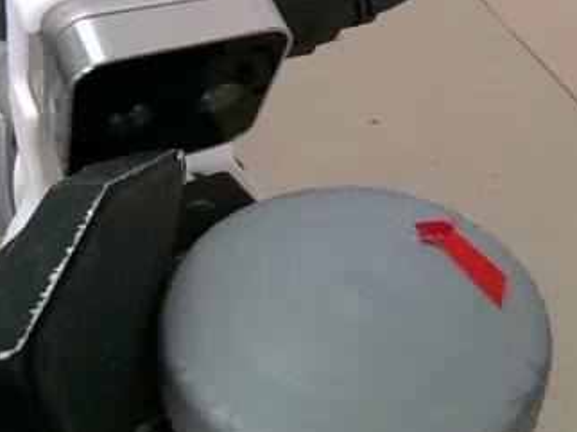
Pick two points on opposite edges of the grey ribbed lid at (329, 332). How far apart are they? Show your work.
Physical size ≈ 4.5 cm
Endpoints: (169, 290), (545, 389)
Size in pixels = √((545 - 169)² + (389 - 290)²) = 389 px
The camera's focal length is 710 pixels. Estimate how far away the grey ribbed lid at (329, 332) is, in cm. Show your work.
Depth = focal length · physical size / size in pixels = 710 · 4.5 / 389 = 8.2 cm
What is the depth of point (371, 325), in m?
0.08
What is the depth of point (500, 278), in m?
0.09
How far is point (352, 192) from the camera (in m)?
0.10
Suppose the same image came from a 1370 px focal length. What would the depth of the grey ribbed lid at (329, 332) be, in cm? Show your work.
Depth = focal length · physical size / size in pixels = 1370 · 4.5 / 389 = 15.8 cm
